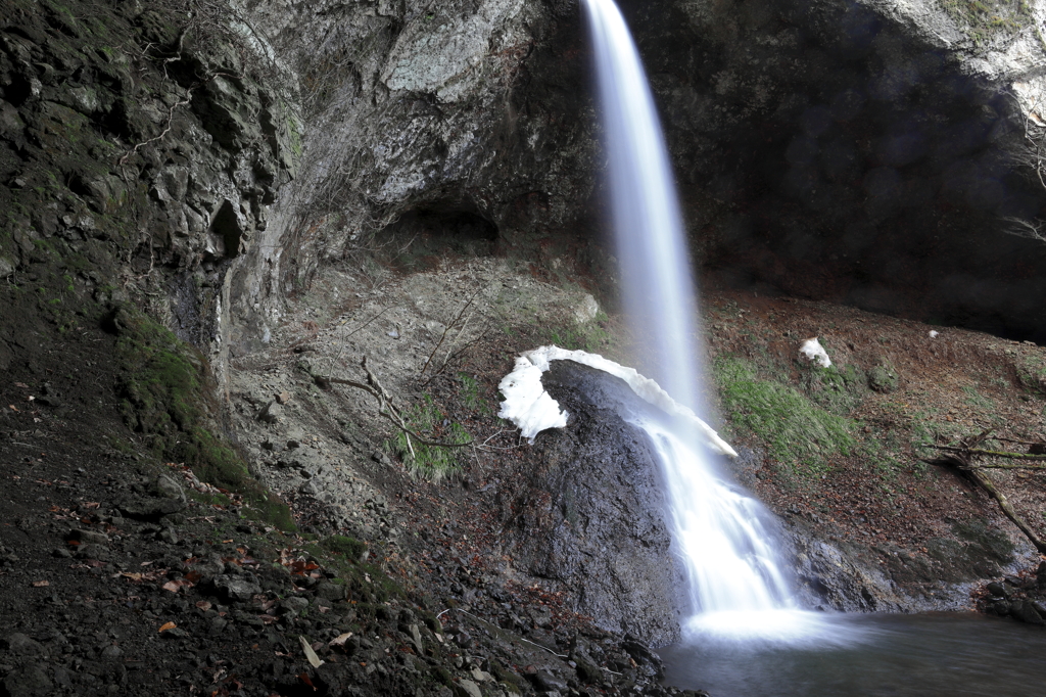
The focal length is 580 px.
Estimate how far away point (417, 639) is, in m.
2.91
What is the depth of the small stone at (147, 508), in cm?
289.8
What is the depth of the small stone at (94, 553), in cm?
237.5
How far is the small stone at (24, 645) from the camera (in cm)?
182.3
